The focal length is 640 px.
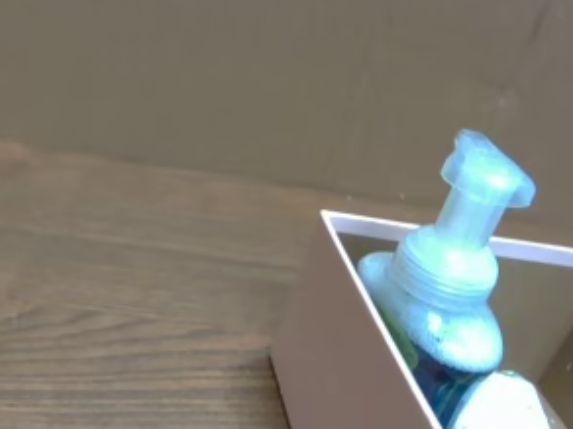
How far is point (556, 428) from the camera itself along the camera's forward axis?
0.416 m

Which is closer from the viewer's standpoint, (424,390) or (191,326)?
(424,390)

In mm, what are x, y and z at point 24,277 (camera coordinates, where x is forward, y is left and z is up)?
(391, 170, -41)

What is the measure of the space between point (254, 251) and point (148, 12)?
0.726ft

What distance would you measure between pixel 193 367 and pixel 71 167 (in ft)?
0.867

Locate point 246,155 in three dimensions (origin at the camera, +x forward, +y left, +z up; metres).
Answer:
(0.621, 0.041, 0.056)

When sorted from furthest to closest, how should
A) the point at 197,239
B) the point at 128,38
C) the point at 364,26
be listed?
the point at 364,26
the point at 128,38
the point at 197,239

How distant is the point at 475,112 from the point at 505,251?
0.951 ft

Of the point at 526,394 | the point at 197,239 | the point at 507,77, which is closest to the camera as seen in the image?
the point at 526,394

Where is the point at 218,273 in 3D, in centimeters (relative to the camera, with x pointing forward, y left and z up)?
(46.6, 5.1, -4.3)

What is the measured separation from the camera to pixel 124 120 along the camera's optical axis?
57.7cm

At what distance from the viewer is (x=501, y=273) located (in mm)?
397

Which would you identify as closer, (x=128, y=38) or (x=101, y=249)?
(x=101, y=249)

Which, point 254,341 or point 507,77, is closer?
point 254,341

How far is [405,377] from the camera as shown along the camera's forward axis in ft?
0.812

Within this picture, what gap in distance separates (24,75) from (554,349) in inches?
18.05

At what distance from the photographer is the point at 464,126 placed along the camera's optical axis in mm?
656

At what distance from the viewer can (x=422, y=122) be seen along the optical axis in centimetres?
64.5

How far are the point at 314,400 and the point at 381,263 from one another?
0.245 ft

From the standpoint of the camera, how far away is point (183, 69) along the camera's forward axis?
22.27 inches

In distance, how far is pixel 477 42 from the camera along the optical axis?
0.616 meters

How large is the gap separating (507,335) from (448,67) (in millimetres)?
284

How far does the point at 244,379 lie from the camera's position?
372mm
